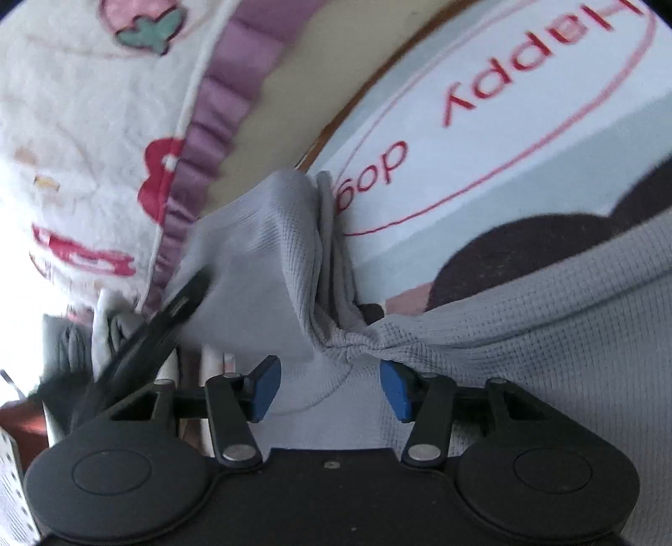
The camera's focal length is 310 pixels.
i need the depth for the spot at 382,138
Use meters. Around 0.194 m.
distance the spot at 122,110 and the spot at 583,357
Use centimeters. Around 34.7 cm.
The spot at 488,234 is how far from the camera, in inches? Around 4.8 in.
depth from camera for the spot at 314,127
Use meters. Around 0.262 m.
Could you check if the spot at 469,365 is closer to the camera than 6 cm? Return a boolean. False
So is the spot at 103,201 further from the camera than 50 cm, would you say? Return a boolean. False
